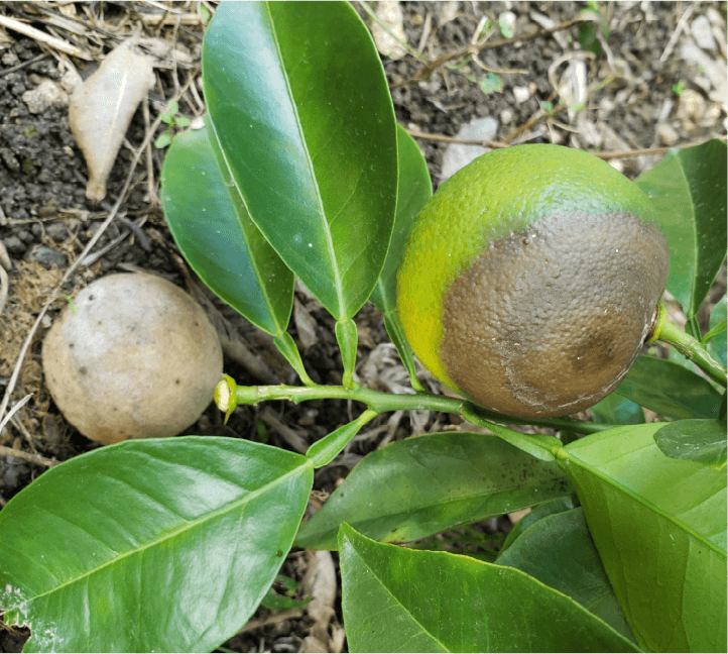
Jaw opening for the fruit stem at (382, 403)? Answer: Approx. 0.5 centimetres.
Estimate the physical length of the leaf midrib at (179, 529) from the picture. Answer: Approx. 7.2 centimetres.
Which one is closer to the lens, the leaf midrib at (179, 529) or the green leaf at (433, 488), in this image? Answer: The leaf midrib.
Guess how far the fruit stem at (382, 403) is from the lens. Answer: Approx. 20.2 centimetres.
